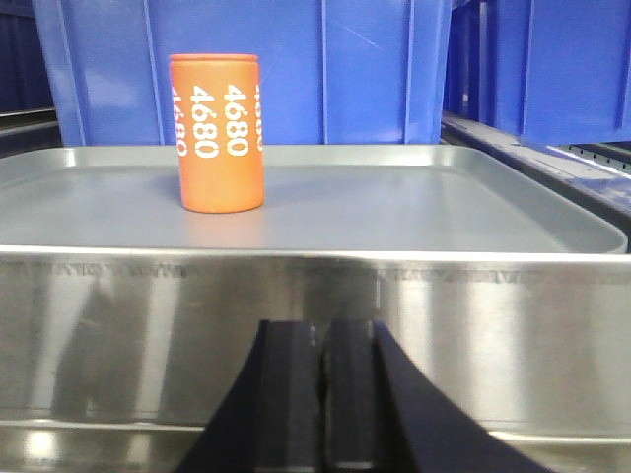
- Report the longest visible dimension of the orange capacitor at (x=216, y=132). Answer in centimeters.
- 7.9cm
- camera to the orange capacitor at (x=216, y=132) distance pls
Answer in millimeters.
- 246mm
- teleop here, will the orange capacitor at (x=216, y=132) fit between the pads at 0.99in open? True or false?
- false
